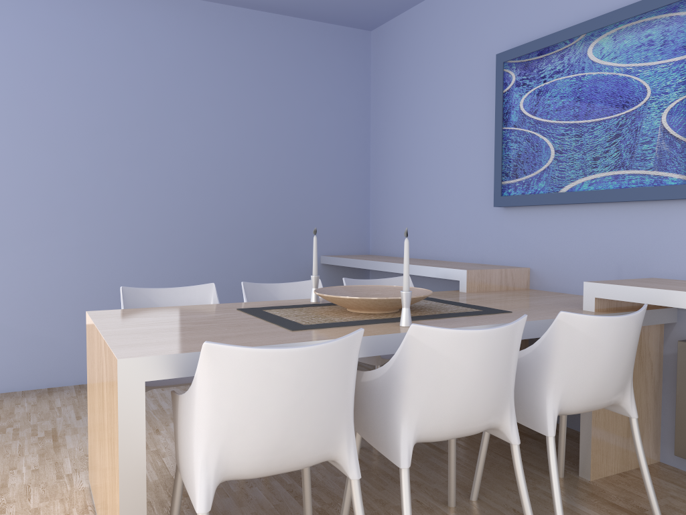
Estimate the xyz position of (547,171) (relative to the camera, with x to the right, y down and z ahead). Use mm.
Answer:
(1099, -462, 3190)

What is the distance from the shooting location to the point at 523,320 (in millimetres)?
1857

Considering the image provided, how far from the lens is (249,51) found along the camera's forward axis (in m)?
4.46

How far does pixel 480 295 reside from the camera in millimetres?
3076

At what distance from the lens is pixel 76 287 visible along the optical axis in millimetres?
3981

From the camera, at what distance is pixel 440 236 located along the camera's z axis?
415 centimetres

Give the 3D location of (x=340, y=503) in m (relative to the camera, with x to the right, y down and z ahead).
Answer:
(-0.01, 0.95, 2.29)

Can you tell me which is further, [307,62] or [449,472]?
[307,62]

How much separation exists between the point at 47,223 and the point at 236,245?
1278 mm

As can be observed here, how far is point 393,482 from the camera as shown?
2489 mm

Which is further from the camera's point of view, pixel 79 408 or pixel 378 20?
pixel 378 20

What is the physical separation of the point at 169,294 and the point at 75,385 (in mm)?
1637

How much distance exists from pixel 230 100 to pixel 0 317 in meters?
2.15

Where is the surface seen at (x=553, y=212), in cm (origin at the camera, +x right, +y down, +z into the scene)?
(115, -24, 325)

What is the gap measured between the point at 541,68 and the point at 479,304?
1.41m

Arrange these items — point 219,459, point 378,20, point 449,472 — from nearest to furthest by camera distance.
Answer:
1. point 219,459
2. point 449,472
3. point 378,20

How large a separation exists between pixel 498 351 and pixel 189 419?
35.7 inches

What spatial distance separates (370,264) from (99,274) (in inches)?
72.9

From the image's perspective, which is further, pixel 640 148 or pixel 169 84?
pixel 169 84

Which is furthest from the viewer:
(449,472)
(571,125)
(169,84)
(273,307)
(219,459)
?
(169,84)

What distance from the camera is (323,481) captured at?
8.20 ft

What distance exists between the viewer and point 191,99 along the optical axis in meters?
4.27

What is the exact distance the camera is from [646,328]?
8.64 ft
